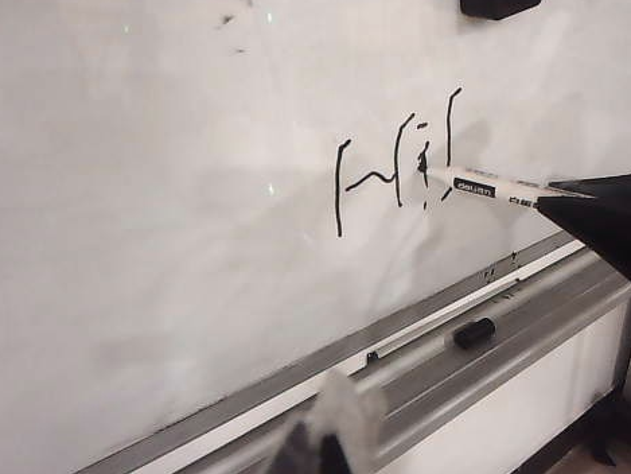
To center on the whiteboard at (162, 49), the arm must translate left.
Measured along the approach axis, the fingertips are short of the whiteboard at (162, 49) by 113 millimetres.
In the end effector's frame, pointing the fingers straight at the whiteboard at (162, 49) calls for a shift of 78 millimetres to the left and 111 millimetres up.
